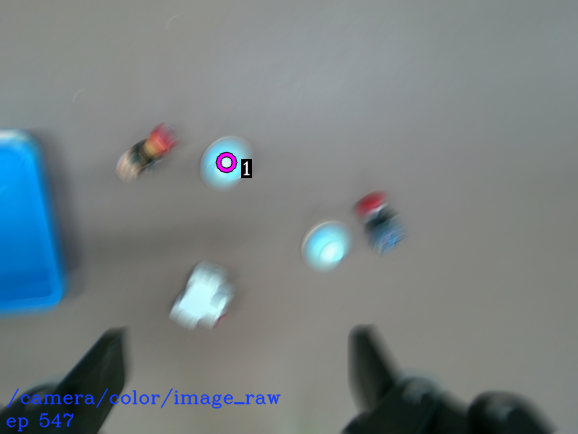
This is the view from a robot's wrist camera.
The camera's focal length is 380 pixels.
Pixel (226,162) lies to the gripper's left.
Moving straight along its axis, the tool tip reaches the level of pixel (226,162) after 14.8 inches.
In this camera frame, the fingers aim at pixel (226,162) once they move up.
